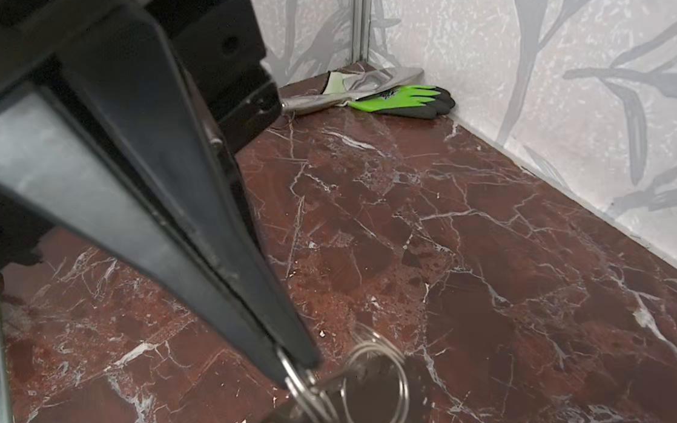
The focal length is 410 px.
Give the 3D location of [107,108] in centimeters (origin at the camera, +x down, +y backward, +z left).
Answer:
(-1.9, -8.4, 4.7)

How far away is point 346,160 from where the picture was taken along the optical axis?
65.6 cm

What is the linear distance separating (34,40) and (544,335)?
0.486 m

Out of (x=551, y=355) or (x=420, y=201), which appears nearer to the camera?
(x=551, y=355)

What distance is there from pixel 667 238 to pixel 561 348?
25.1 centimetres

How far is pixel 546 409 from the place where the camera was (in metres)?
0.387

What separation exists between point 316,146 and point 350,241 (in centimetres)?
20.6

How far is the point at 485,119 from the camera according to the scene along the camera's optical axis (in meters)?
0.730

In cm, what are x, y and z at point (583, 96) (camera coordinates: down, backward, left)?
(-14.9, -58.0, -34.1)

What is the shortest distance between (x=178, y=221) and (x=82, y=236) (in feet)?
0.060

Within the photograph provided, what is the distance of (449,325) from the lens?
449 mm

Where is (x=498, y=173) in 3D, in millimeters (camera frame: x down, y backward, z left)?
(-53, -638, -247)

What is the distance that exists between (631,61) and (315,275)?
0.464m

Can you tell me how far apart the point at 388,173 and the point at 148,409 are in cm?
42.6

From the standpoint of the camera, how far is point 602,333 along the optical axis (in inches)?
17.53

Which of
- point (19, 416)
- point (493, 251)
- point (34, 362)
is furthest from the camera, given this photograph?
point (493, 251)

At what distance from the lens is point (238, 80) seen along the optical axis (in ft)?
0.453

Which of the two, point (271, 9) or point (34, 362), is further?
point (271, 9)

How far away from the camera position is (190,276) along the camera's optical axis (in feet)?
0.273

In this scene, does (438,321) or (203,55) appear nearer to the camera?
(203,55)

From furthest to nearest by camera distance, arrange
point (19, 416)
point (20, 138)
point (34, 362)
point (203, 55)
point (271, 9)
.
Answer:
point (271, 9) > point (34, 362) > point (19, 416) > point (203, 55) > point (20, 138)

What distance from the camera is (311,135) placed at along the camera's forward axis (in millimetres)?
701

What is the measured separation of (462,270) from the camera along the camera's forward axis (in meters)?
0.502
